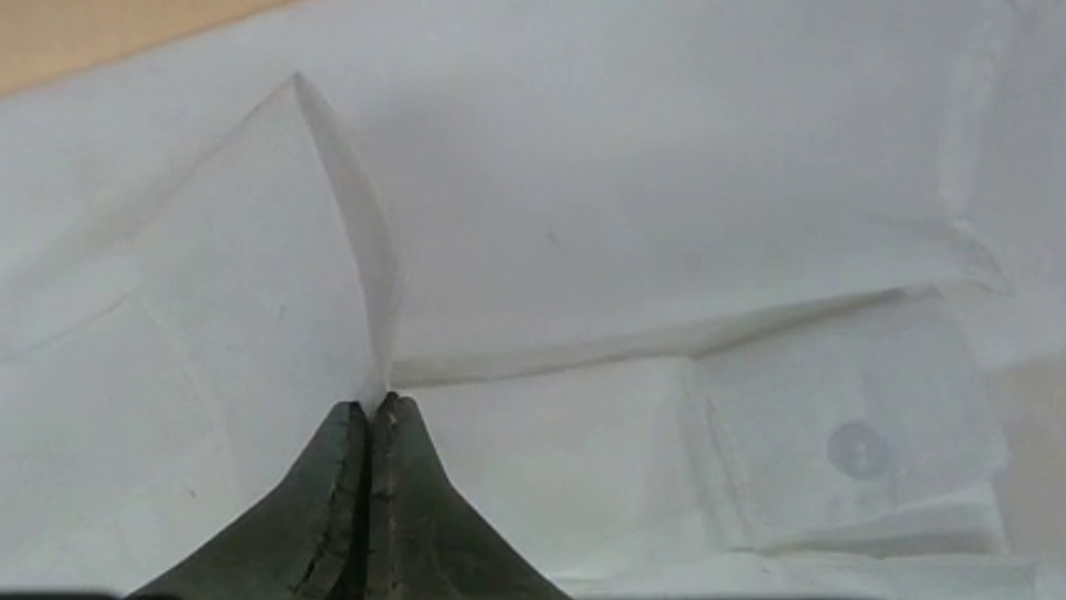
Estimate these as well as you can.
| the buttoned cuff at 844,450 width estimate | 7.2 centimetres. |
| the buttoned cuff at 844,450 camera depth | 23.8 centimetres. |
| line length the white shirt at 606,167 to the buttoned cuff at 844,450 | 9.1 centimetres. |
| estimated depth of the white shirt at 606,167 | 22.9 centimetres. |
